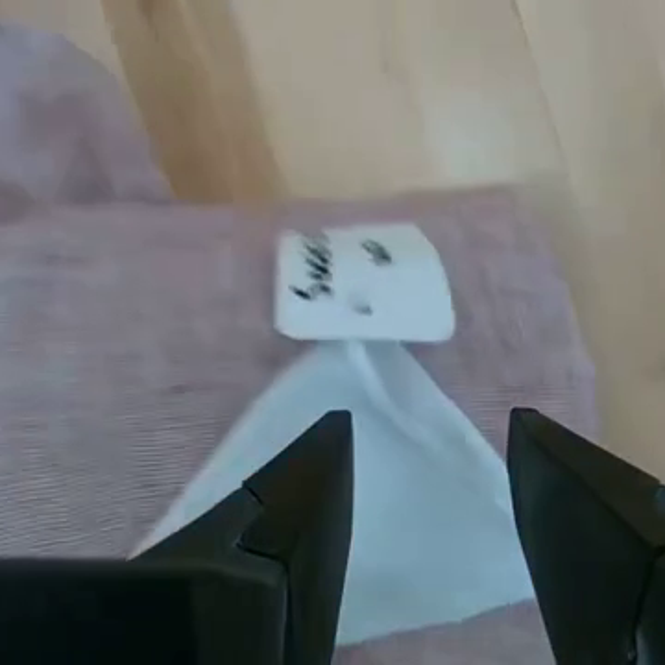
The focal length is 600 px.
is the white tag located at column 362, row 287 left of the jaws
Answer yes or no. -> yes
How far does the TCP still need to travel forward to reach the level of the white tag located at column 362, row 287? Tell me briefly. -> 2.8 centimetres from the fingertips.
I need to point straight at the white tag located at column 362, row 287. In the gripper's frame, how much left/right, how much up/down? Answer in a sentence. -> The gripper should go 1.2 centimetres left and 2.0 centimetres up.
